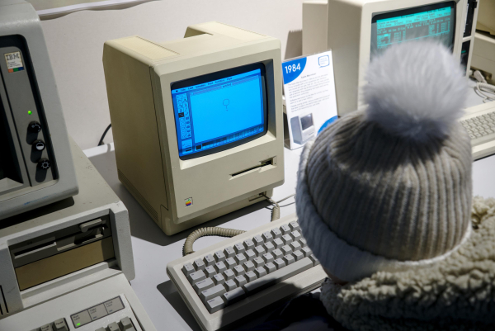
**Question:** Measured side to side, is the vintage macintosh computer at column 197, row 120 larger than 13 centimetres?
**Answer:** yes

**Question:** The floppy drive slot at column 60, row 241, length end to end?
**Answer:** 15.2 centimetres

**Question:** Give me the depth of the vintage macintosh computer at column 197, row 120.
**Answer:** 111.1 centimetres

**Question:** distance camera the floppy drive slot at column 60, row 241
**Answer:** 99.7 centimetres

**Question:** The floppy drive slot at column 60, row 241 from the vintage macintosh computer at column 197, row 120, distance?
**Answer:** 29.2 centimetres

